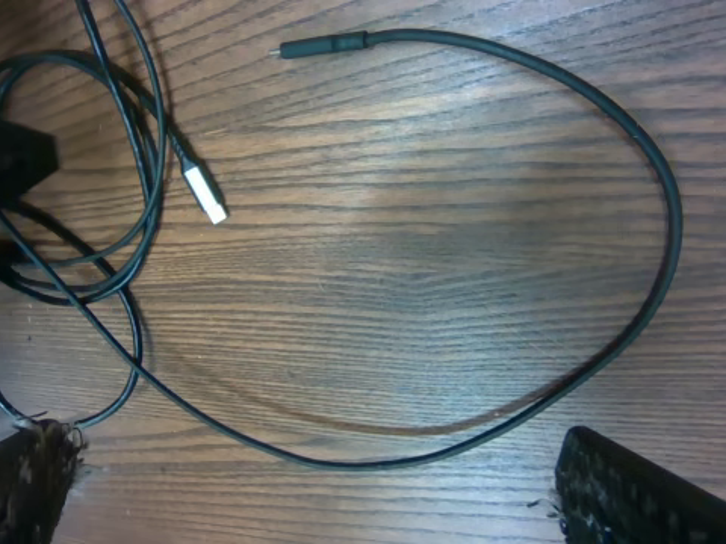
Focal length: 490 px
From where this photo was taken, how far away is the silver-tipped plug at x=201, y=192? (in mm)
=> Estimated at 230 mm.
From where this photo was taken, how far away is the point at x=307, y=321? (in mm)
=> Estimated at 241 mm.
From where this photo was taken, how far away is the point at x=232, y=360? (in mm)
=> Estimated at 263 mm.
From where this photo was taken, how far away is the point at x=557, y=419? (in mm)
=> Estimated at 220 mm.
From where this photo was taken, how far away is the point at x=74, y=53? (in mm)
=> Estimated at 230 mm.
From where this photo was taken, how far away is the point at x=660, y=174? (in mm)
=> Estimated at 177 mm.
Report the point-to-point distance between the silver-tipped plug at x=201, y=192 and the point at x=660, y=174. (in mm)
=> Best guess: 187 mm.
